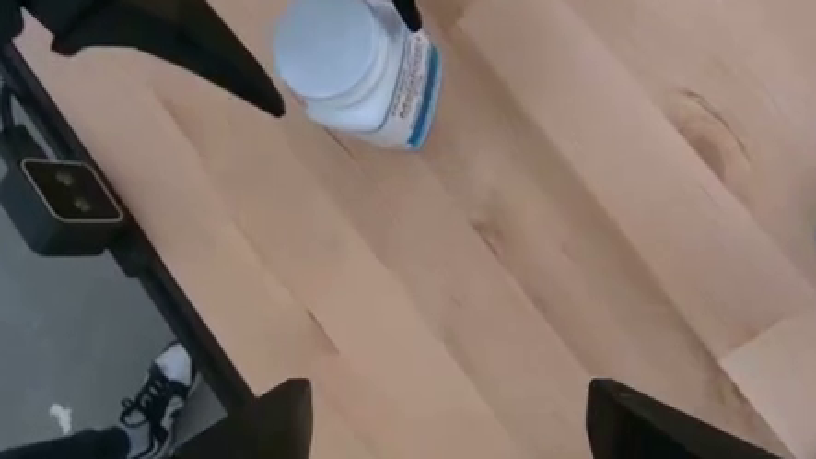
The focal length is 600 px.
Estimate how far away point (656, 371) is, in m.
0.26
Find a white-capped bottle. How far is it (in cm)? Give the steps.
Position in the image: (358, 65)
Endpoints: (335, 127), (380, 0)
Apparent span = sqrt((380 - 335)**2 + (127 - 0)**2) = 135 px
Real span ~ 4.8 cm
Depth = focal length * real span / apparent span = 600 * 4.8 / 135 = 21.3 cm
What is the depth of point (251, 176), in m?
0.32
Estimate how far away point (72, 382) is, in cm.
144.2
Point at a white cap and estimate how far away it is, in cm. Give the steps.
Position in the image: (328, 34)
Endpoints: (285, 82), (366, 2)
Apparent span = sqrt((366 - 285)**2 + (82 - 2)**2) = 114 px
Real span ~ 3.9 cm
Depth = focal length * real span / apparent span = 600 * 3.9 / 114 = 20.5 cm
